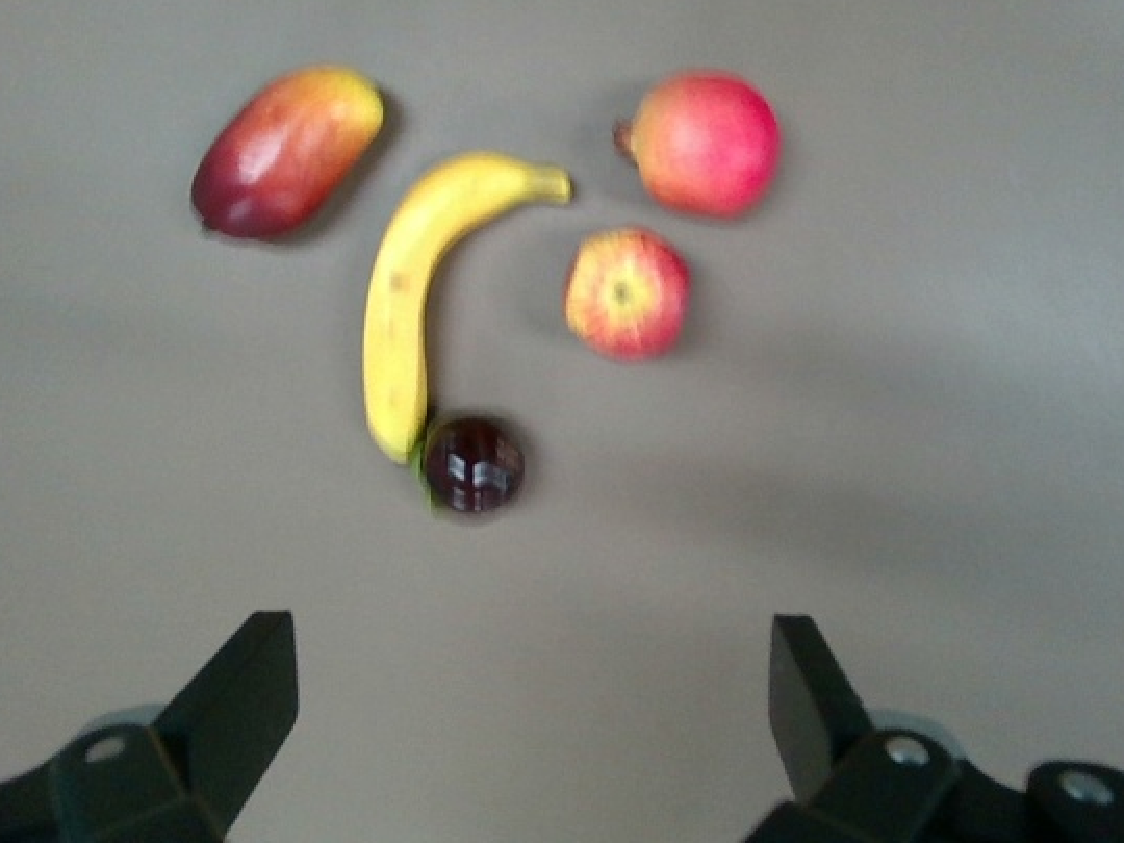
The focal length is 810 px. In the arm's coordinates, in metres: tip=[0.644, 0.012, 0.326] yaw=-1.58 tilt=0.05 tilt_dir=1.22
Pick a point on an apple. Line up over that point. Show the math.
Apple: pixel (627, 290)
Spot straight below the gripper: (593, 416)
Error right in the picture ≈ 0.021 m
Error up in the picture ≈ 0.076 m
Picture right, in the arm's axes = (cos(yaw), sin(yaw)) = (cos(-1.58), sin(-1.58)) = (-0.009, -1.000)
Picture up, in the arm's axes = (-sin(yaw), cos(yaw)) = (1.000, -0.009)
Move = error right * picture right + error up * picture up = 0.021 * (-0.009, -1.000) + 0.076 * (1.000, -0.009) = (0.076, -0.022) m
Target = tip + move = (0.644, 0.012) + (0.076, -0.022) = (0.720, -0.010) m
Distance to move = sqrt(0.076^2 + (-0.022)^2) = 0.079 m
Lined up already (within 0.02 m)? 0.079 >= 0.02, so no
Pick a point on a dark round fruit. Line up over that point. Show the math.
Dark round fruit: pixel (471, 463)
Spot straight below the gripper: (593, 416)
Error right in the picture ≈ -0.066 m
Error up in the picture ≈ -0.017 m
Picture right, in the arm's axes = (cos(yaw), sin(yaw)) = (cos(-1.58), sin(-1.58)) = (-0.009, -1.000)
Picture up, in the arm's axes = (-sin(yaw), cos(yaw)) = (1.000, -0.009)
Move = error right * picture right + error up * picture up = -0.066 * (-0.009, -1.000) + (-0.017) * (1.000, -0.009) = (-0.016, 0.066) m
Target = tip + move = (0.644, 0.012) + (-0.016, 0.066) = (0.628, 0.078) m
Distance to move = sqrt((-0.016)^2 + 0.066^2) = 0.068 m
Lined up already (within 0.02 m)? 0.068 >= 0.02, so no
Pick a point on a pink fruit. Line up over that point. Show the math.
Pink fruit: pixel (702, 142)
Spot straight below the gripper: (593, 416)
Error right in the picture ≈ 0.061 m
Error up in the picture ≈ 0.149 m
Picture right, in the arm's axes = (cos(yaw), sin(yaw)) = (cos(-1.58), sin(-1.58)) = (-0.009, -1.000)
Picture up, in the arm's axes = (-sin(yaw), cos(yaw)) = (1.000, -0.009)
Move = error right * picture right + error up * picture up = 0.061 * (-0.009, -1.000) + 0.149 * (1.000, -0.009) = (0.148, -0.062) m
Target = tip + move = (0.644, 0.012) + (0.148, -0.062) = (0.792, -0.050) m
Distance to move = sqrt(0.148^2 + (-0.062)^2) = 0.160 m
Lined up already (within 0.02 m)? 0.160 >= 0.02, so no
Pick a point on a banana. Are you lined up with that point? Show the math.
Banana: pixel (415, 298)
Spot straight below the gripper: (593, 416)
Error right in the picture ≈ -0.097 m
Error up in the picture ≈ 0.074 m
Picture right, in the arm's axes = (cos(yaw), sin(yaw)) = (cos(-1.58), sin(-1.58)) = (-0.009, -1.000)
Picture up, in the arm's axes = (-sin(yaw), cos(yaw)) = (1.000, -0.009)
Move = error right * picture right + error up * picture up = -0.097 * (-0.009, -1.000) + 0.074 * (1.000, -0.009) = (0.075, 0.096) m
Target = tip + move = (0.644, 0.012) + (0.075, 0.096) = (0.719, 0.108) m
Distance to move = sqrt(0.075^2 + 0.096^2) = 0.122 m
Lined up (within 0.02 m)? 0.122 >= 0.02, so no
